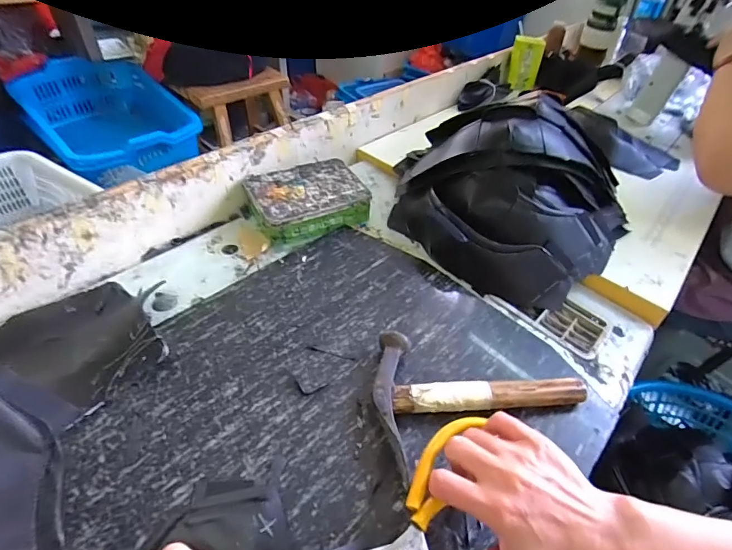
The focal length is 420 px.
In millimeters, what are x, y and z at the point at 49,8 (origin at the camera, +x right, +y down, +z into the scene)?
(-1166, -993, 1726)

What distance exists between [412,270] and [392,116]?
1.280ft

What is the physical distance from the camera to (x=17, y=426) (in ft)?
0.862

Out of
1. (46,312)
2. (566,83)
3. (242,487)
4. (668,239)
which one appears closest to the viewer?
(242,487)

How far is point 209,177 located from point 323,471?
1.299ft

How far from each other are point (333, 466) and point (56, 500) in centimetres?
18.0

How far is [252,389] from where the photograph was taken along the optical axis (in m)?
0.410

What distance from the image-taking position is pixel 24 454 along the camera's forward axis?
0.870 ft

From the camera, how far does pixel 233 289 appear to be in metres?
0.502

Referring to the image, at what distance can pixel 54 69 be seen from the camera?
1.593m

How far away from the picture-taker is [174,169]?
548 millimetres

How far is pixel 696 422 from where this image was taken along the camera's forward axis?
0.948 metres

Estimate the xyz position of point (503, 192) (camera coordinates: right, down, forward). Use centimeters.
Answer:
(17.4, -10.4, 51.8)

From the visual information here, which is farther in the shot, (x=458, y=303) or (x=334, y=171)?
(x=334, y=171)

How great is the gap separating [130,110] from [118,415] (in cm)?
172.3

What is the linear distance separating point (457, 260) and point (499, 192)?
10.0cm

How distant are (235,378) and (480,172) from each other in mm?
379

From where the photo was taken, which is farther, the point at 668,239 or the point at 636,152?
the point at 636,152

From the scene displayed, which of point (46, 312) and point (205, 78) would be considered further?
point (205, 78)

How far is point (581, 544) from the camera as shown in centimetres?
25.7

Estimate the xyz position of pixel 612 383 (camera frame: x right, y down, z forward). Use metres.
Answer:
(0.280, 0.123, 0.454)

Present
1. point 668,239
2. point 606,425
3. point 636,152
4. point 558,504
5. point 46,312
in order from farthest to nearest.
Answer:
point 636,152 → point 668,239 → point 46,312 → point 606,425 → point 558,504

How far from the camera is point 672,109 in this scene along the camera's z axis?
97.7cm
